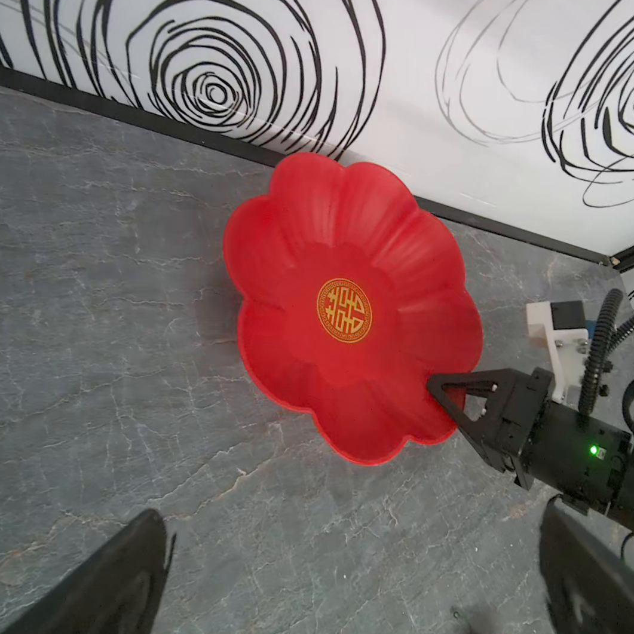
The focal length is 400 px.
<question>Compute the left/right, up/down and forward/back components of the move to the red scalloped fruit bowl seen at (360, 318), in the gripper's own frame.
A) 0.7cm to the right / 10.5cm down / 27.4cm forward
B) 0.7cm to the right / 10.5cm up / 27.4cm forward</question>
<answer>A)</answer>
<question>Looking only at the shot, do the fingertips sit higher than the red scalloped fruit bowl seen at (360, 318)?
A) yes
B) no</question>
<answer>B)</answer>
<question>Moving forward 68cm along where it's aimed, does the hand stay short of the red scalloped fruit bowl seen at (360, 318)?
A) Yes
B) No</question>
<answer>B)</answer>
